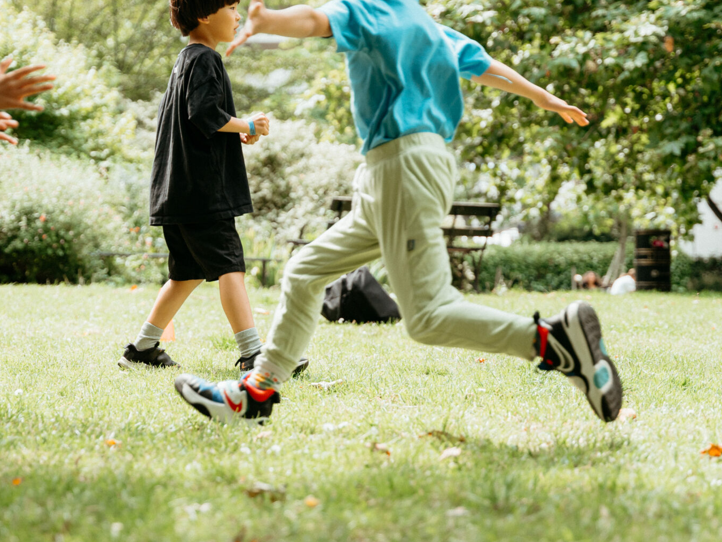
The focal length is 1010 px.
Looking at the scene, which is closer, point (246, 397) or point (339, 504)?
point (339, 504)

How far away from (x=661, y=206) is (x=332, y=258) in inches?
643

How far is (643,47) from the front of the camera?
12218 mm

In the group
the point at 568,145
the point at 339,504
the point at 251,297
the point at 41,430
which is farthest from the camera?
the point at 568,145

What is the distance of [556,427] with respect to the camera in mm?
3644

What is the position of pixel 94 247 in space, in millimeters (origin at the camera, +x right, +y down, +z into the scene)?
(-3677, -319, 13701)

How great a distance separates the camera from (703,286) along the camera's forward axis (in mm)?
19317

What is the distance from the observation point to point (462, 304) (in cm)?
331

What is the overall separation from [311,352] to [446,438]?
8.09ft

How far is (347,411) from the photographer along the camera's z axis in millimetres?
3857

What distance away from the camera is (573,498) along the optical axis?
2.66 meters

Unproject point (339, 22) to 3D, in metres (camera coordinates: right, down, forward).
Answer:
(-0.06, -0.74, 3.01)

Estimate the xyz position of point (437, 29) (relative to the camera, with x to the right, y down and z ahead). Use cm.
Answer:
(25, -79, 334)

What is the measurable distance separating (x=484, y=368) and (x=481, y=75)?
6.50ft

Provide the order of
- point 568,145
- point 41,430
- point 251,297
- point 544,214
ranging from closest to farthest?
point 41,430 < point 251,297 < point 568,145 < point 544,214

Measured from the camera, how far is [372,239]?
134 inches

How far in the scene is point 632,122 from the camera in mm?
14805

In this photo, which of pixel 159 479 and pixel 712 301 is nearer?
pixel 159 479

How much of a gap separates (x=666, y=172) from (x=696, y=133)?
1.65 metres

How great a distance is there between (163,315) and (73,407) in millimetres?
1240

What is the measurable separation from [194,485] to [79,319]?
538 cm

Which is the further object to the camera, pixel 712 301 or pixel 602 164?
pixel 602 164

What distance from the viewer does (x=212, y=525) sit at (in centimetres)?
230
